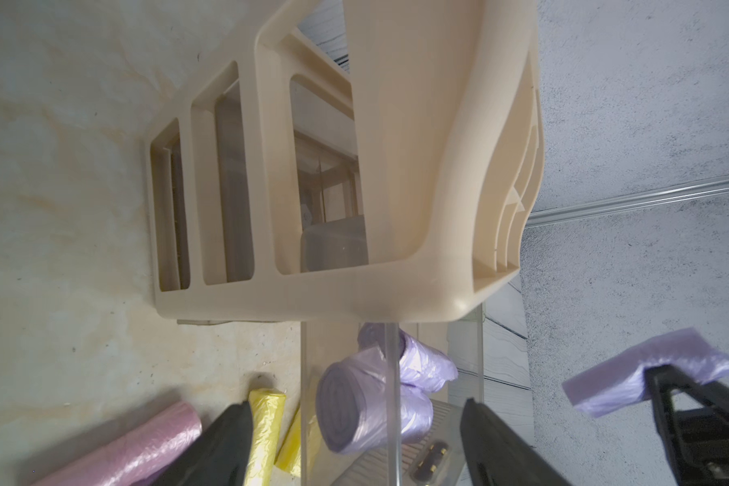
**To push the pink roll located at (125, 461) closer to the purple roll located at (427, 368), which way in the camera image should the gripper shove it, right or left?
[a] left [b] right**
[b] right

**In a swap of the purple roll located at (427, 368) and the pink roll located at (125, 461), is the pink roll located at (125, 461)'s trip across the image toward the left or right?
[a] right [b] left**
[a] right

